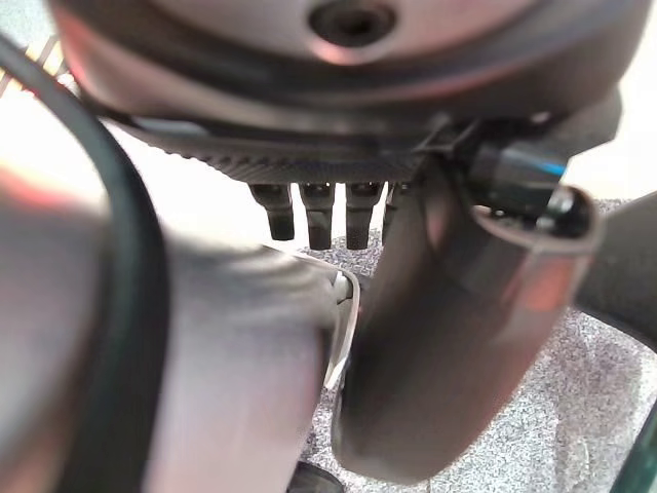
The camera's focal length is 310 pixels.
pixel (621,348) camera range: 50 centimetres
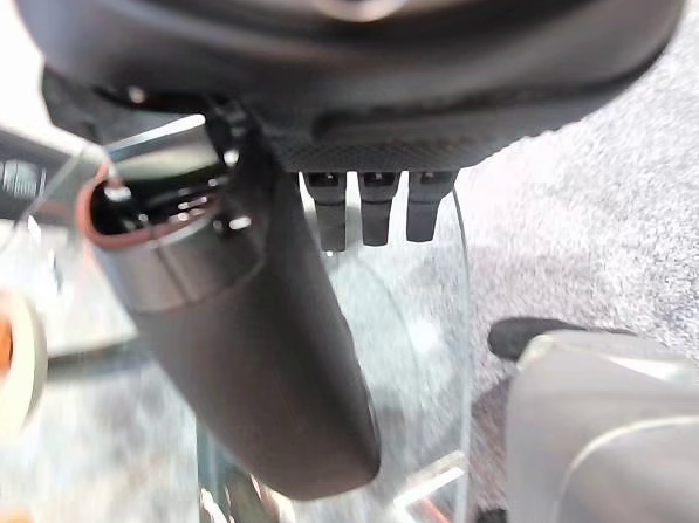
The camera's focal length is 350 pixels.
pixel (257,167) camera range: 6 centimetres
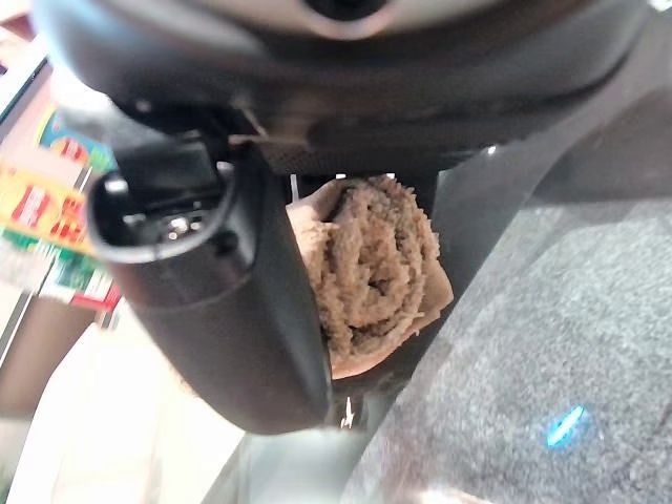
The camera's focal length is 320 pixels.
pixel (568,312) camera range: 13 centimetres
